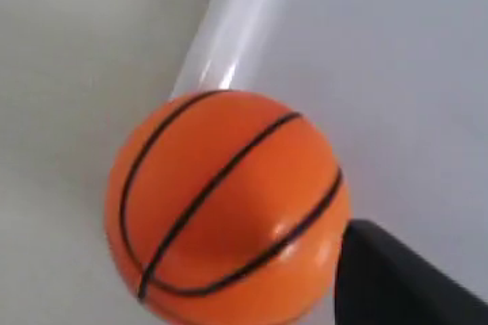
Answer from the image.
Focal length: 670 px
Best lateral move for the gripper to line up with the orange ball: right.
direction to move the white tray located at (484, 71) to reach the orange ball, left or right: left
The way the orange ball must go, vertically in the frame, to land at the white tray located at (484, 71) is up.
